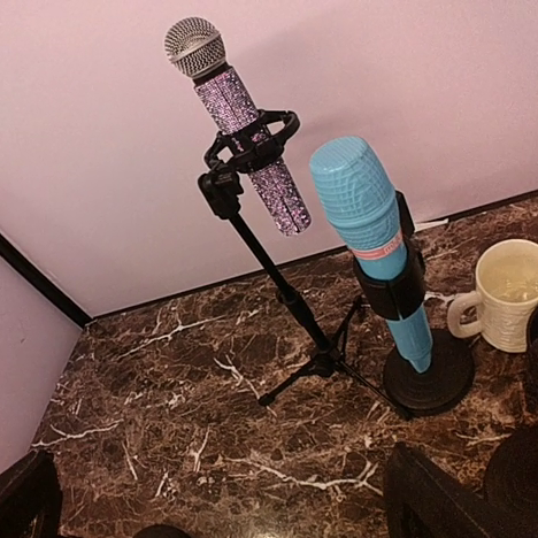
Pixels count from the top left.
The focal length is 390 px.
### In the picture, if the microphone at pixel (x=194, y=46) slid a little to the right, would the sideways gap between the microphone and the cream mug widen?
no

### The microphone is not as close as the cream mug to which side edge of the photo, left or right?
right

